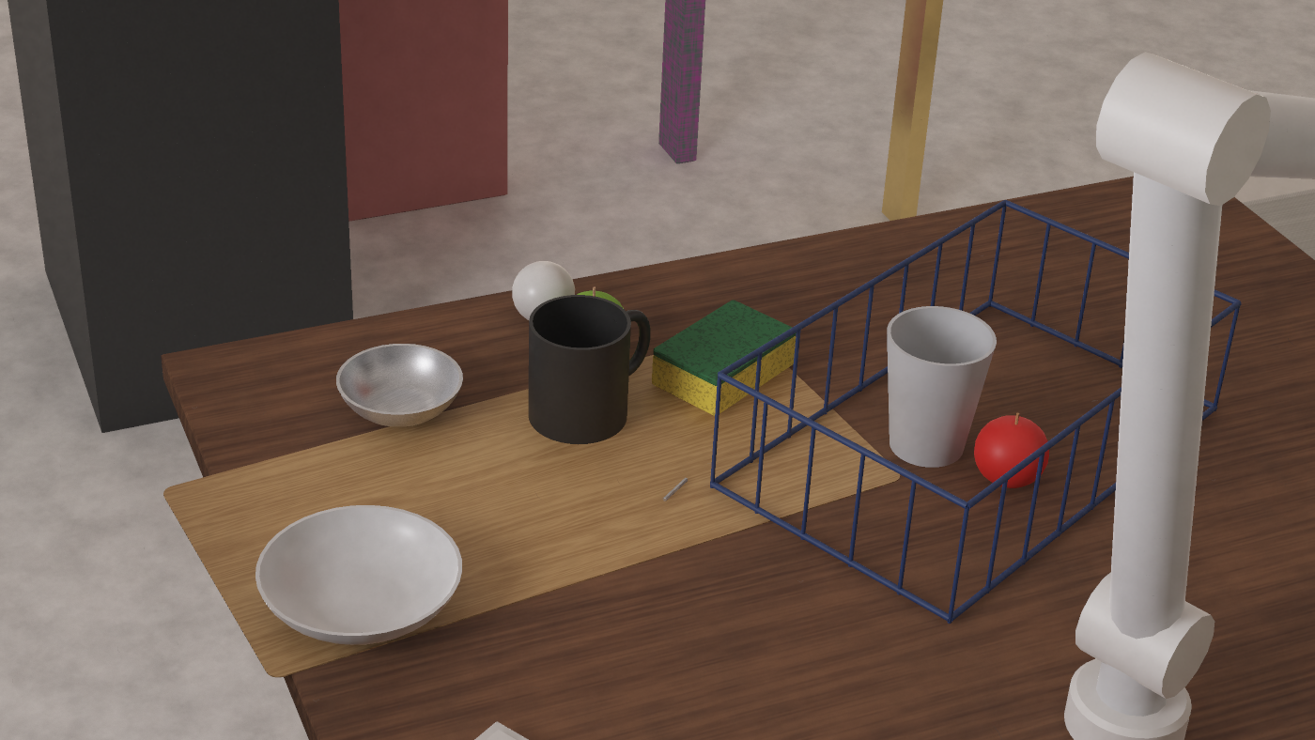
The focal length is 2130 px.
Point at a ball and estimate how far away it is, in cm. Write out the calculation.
Position in the image: (540, 285)
Opposite edges: (514, 300), (566, 271)
Apparent size = √((566 − 514)² + (300 − 271)²) = 60 px
Actual size ≈ 5.3 cm
Distance from the camera = focal length × actual size ÷ apparent size = 2130 × 5.3 ÷ 60 = 188.2 cm
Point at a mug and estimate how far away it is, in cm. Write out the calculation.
Position in the image: (583, 377)
Opposite edges: (588, 443), (590, 296)
Apparent size = √((590 − 588)² + (443 − 296)²) = 147 px
Actual size ≈ 12.5 cm
Distance from the camera = focal length × actual size ÷ apparent size = 2130 × 12.5 ÷ 147 = 181.1 cm
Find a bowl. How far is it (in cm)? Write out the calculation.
Position in the image: (359, 574)
Opposite edges: (255, 575), (460, 575)
Apparent size = 460 − 255 = 205 px
Actual size ≈ 15.0 cm
Distance from the camera = focal length × actual size ÷ apparent size = 2130 × 15.0 ÷ 205 = 155.9 cm
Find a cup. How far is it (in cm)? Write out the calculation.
Position in the image: (935, 389)
Opposite edges: (941, 307), (941, 466)
Apparent size = 466 − 307 = 159 px
Actual size ≈ 13.2 cm
Distance from the camera = focal length × actual size ÷ apparent size = 2130 × 13.2 ÷ 159 = 176.8 cm
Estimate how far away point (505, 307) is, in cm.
194.6
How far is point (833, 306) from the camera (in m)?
1.76
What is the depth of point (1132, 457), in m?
1.33
